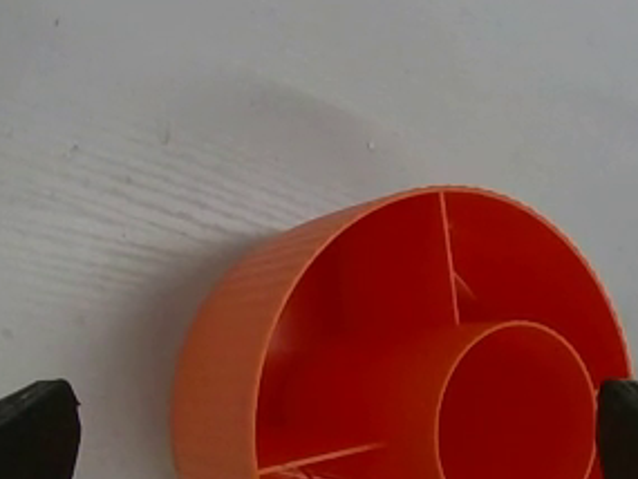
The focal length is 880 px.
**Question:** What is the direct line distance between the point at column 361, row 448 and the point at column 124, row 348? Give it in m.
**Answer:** About 0.106 m.

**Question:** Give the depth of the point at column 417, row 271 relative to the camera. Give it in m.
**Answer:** It's about 0.283 m away.

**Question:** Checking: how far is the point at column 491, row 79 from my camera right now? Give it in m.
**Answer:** I'd say 0.407 m.

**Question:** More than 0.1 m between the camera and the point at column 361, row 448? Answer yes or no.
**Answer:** yes

